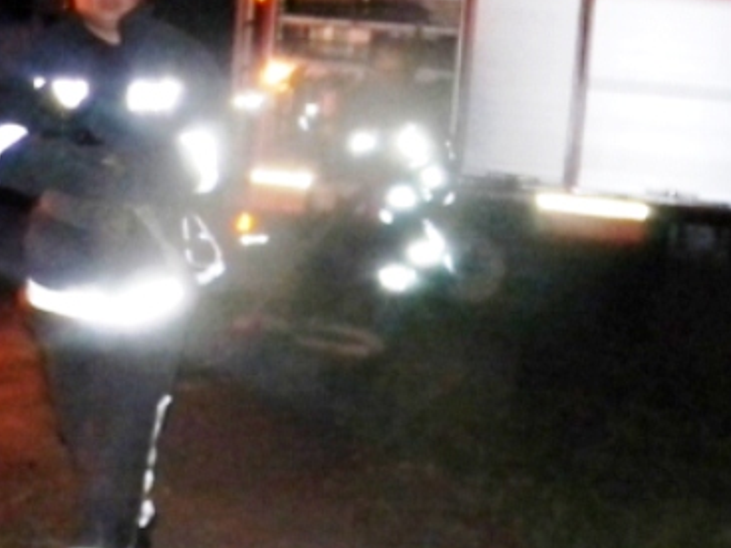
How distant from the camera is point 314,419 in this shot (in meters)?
11.4

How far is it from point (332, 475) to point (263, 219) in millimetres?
5630

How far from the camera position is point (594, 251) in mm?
17213

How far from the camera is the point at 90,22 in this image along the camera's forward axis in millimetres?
7086

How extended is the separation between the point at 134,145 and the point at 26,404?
4.14 m

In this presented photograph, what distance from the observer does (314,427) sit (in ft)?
36.6

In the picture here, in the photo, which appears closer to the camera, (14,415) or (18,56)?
(18,56)

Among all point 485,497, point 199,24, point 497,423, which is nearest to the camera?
point 485,497

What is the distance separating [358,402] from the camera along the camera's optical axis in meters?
11.9

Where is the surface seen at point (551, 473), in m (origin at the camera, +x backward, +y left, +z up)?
(-10.58, -0.72, -0.78)

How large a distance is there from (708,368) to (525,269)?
282 cm

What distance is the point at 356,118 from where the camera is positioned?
15677 millimetres

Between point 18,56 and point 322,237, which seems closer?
point 18,56

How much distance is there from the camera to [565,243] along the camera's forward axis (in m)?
17.0

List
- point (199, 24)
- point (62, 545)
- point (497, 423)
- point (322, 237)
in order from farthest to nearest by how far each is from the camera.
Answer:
point (199, 24) → point (322, 237) → point (497, 423) → point (62, 545)

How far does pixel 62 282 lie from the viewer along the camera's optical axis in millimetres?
7072

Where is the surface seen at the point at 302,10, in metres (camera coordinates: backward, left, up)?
(-16.71, 0.39, 1.62)

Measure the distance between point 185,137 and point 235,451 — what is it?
353 centimetres

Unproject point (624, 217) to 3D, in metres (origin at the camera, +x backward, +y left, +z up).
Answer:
(-16.98, -1.61, 0.35)

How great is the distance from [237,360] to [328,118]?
10.1ft

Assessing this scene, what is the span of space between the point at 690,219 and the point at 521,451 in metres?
6.17

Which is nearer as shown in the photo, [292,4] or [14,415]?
[14,415]

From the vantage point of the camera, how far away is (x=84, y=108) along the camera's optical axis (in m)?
7.01
